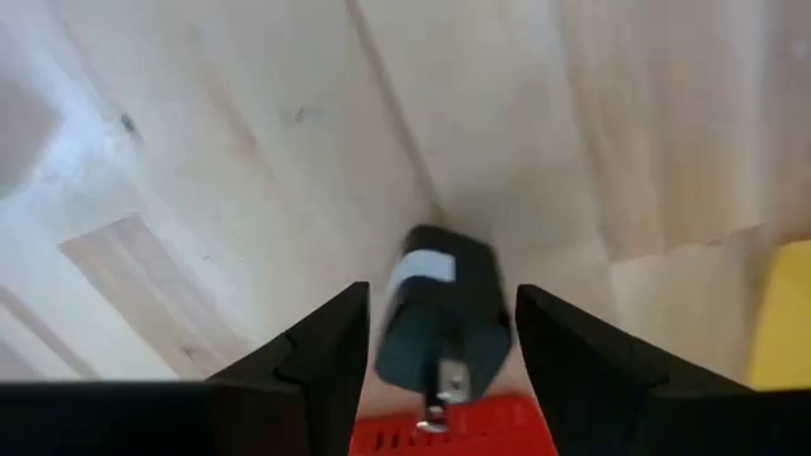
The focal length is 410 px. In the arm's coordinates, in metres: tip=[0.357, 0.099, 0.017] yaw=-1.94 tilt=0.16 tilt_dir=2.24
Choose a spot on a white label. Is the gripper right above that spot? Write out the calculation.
White label: at (434, 265)
Going straight down, the gripper lands at: (446, 300)
Offset right in the picture ≈ -0.003 m
Offset up in the picture ≈ 0.008 m
Picture right, in the arm's axes = (cos(yaw), sin(yaw)) = (cos(-1.94), sin(-1.94)) = (-0.361, -0.933)
Picture up, in the arm's axes = (-sin(yaw), cos(yaw)) = (0.933, -0.361)
Move = offset right · picture right + offset up · picture up = -0.003 · (-0.361, -0.933) + 0.008 · (0.933, -0.361) = (0.009, 0.000) m
Target = tip + move = (0.357, 0.099) + (0.009, 0.000) = (0.366, 0.099) m
Distance to move = √(0.009² + 0.000²) = 0.009 m
Lined up (within 0.02 m)? 0.009 < 0.02, so yes
